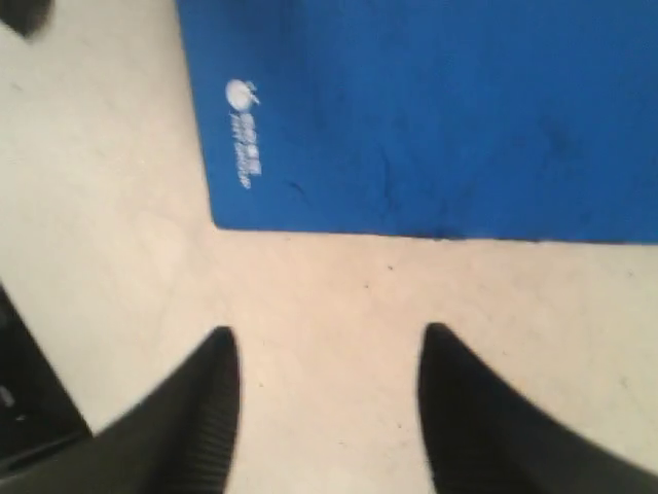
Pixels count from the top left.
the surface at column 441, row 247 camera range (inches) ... 6.3
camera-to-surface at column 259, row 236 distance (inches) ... 7.8
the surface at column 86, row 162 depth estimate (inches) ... 10.0
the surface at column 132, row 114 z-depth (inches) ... 9.0
